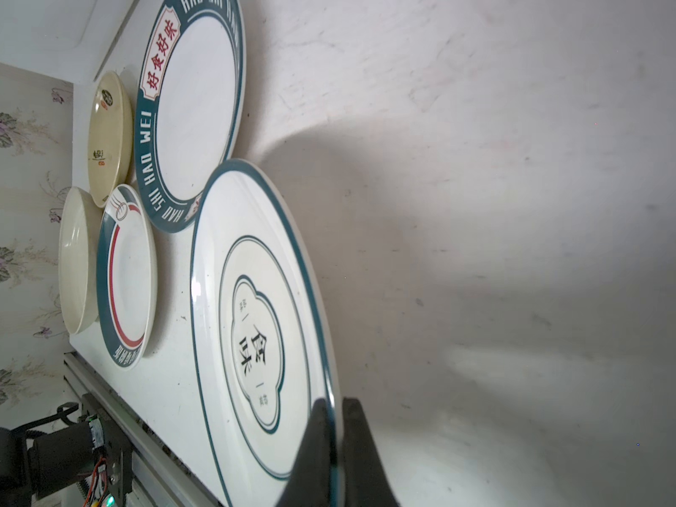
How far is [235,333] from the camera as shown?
17.9cm

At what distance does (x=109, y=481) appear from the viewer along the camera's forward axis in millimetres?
330

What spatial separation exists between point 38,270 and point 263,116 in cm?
68.4

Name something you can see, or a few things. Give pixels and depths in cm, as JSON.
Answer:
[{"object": "flower emblem", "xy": [261, 333], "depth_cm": 15.7}]

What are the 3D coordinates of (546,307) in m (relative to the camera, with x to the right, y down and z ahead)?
(0.064, 0.015, 0.089)

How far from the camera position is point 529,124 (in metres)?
0.091

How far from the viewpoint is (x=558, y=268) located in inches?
3.42

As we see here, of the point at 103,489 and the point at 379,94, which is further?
the point at 103,489

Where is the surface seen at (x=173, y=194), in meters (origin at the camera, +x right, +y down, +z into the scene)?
(-0.139, -0.047, 0.237)

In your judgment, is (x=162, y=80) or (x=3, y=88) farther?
(x=3, y=88)

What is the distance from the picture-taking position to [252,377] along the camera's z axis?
0.543 feet

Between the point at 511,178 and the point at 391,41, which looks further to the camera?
the point at 391,41

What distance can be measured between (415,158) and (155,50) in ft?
0.881

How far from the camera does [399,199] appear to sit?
0.117 m

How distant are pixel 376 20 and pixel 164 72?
0.219 m

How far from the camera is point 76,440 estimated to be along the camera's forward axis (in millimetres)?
348

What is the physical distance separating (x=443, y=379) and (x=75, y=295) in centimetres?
56.8

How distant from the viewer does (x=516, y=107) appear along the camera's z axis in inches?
3.67
